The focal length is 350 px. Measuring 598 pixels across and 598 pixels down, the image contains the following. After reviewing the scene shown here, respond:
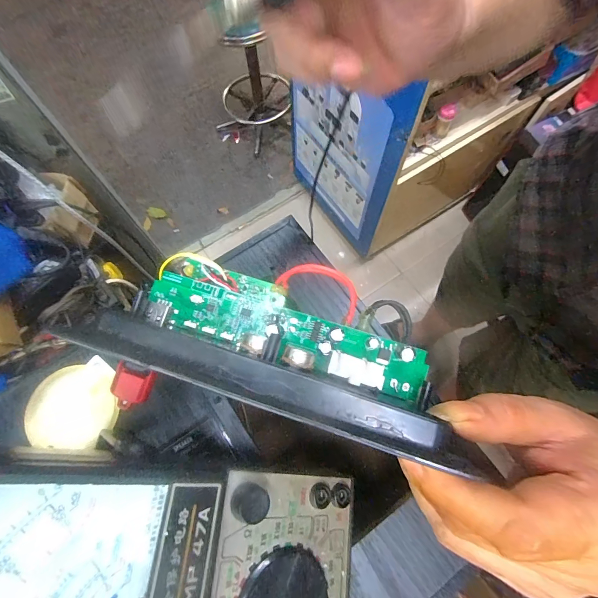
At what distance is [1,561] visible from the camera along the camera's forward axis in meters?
0.105

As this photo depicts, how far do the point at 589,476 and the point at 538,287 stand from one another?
476 mm

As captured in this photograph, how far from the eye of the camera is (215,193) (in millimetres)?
1711

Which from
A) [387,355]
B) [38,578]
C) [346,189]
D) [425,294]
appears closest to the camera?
[38,578]

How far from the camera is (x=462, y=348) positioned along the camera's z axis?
3.043ft

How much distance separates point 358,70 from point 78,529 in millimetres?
225

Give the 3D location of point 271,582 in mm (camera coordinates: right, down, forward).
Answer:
(-12, 121, 147)

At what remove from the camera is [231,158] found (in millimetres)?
1813

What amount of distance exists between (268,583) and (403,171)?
1015 mm

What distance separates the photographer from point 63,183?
1.959 ft

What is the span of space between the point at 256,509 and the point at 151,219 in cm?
178.6

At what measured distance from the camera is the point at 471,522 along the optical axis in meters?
0.130

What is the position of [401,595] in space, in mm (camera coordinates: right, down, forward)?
(57, 164, 191)

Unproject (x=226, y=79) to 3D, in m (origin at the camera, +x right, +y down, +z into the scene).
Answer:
(-0.405, -1.224, 1.922)

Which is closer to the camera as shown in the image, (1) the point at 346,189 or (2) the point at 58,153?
(2) the point at 58,153

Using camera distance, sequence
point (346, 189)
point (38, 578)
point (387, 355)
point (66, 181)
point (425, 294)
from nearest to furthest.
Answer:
1. point (38, 578)
2. point (387, 355)
3. point (66, 181)
4. point (346, 189)
5. point (425, 294)

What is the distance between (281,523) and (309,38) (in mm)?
223

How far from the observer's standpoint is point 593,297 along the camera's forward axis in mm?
354

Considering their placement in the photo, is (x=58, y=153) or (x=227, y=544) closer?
(x=227, y=544)

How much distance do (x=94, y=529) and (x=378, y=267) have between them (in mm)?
1352

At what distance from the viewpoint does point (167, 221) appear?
171.7cm

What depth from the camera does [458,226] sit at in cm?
138.2

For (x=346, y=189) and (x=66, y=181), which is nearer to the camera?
(x=66, y=181)
